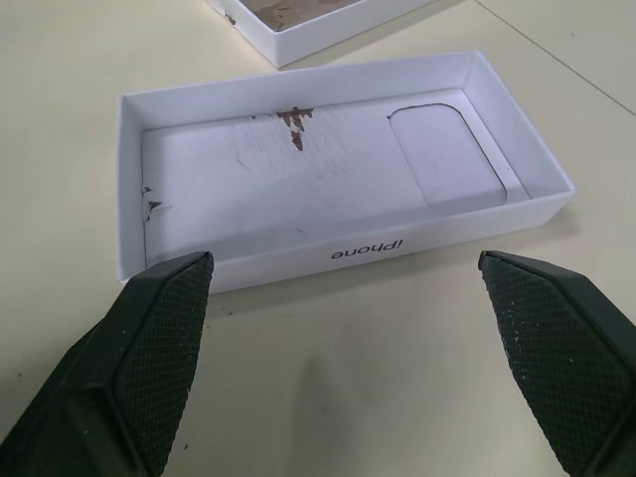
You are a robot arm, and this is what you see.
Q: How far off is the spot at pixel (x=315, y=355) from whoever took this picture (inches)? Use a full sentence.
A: The spot at pixel (x=315, y=355) appears at a camera distance of 6.5 inches.
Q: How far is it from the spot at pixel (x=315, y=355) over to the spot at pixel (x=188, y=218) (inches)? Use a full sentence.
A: The distance separating the spot at pixel (x=315, y=355) and the spot at pixel (x=188, y=218) is roughly 3.7 inches.
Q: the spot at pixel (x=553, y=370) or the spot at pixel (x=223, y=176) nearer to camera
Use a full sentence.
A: Of the spot at pixel (x=553, y=370) and the spot at pixel (x=223, y=176), the camera is closer to the spot at pixel (x=553, y=370).
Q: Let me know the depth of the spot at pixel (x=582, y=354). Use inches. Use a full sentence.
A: Along the camera's viewing axis, the spot at pixel (x=582, y=354) is 2.6 inches out.
